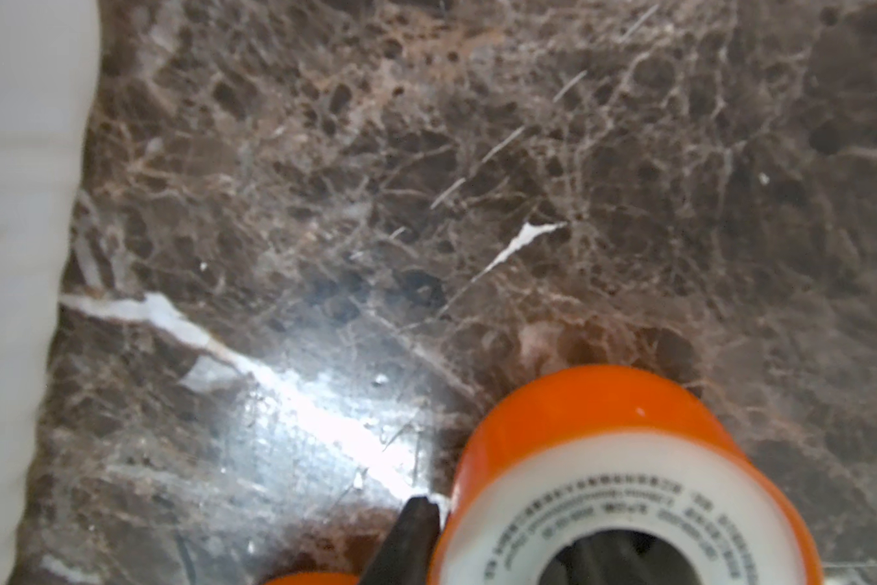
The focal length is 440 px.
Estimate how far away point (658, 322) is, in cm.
9.5
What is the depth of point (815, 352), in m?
0.095
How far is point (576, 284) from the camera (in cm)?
9.4
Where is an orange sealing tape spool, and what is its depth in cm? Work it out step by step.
Position in the image: (602, 450)
Edge pixels: (451, 512), (796, 512)
Span in the image = 796 - 451 = 345 px
Real span ≈ 6.0 cm
Depth = focal length * real span / span in the image = 440 * 6.0 / 345 = 7.7 cm
